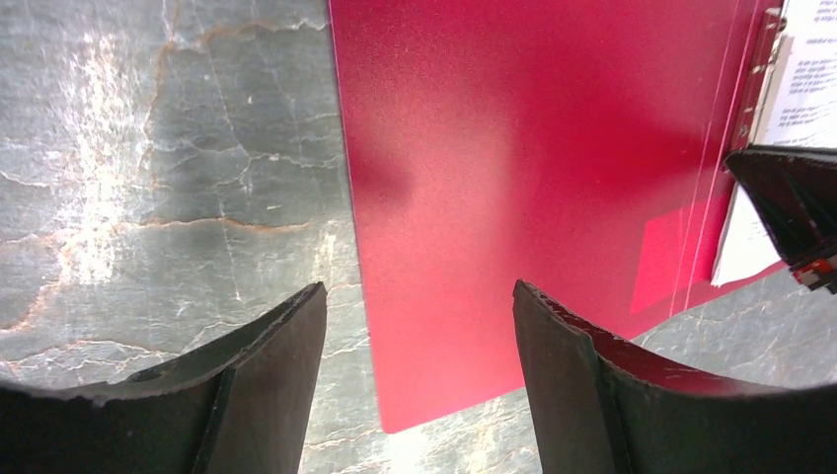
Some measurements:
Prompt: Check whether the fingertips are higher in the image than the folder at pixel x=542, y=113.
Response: No.

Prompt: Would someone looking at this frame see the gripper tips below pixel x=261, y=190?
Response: Yes.

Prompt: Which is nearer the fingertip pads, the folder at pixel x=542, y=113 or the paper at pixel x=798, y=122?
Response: The folder.

